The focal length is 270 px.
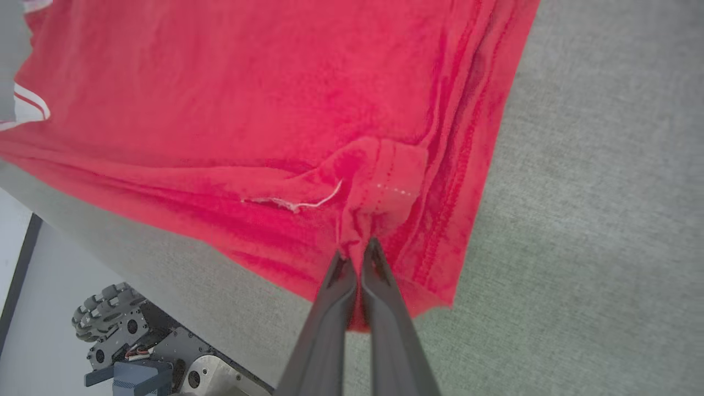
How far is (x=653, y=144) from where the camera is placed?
0.380 ft

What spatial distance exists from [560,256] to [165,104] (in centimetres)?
25.5

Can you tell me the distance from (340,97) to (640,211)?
15.2 centimetres

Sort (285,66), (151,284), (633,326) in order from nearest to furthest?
(633,326), (285,66), (151,284)

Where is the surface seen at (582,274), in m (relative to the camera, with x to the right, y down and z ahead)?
(0.105, 0.036, 0.120)

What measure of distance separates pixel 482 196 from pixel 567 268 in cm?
4.9

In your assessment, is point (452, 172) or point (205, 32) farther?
point (205, 32)

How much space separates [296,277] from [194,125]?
0.403 ft

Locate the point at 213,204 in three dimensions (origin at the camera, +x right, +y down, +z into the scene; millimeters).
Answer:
(-83, 5, 164)

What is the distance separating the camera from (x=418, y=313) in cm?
13.8

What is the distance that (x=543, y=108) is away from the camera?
0.420 ft

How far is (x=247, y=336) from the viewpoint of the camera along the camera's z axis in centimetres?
17.5

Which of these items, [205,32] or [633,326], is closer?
[633,326]

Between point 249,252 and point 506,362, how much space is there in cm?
14.2

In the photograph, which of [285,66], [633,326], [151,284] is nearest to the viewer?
[633,326]

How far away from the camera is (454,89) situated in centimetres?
12.9

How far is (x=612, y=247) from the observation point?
11.8 cm

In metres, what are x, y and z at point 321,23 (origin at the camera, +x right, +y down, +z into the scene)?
(-0.017, -0.099, 0.156)

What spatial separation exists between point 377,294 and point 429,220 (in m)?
0.065

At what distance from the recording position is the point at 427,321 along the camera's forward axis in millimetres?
140

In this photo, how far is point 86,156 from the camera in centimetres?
20.4

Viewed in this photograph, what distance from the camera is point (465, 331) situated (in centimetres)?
13.4
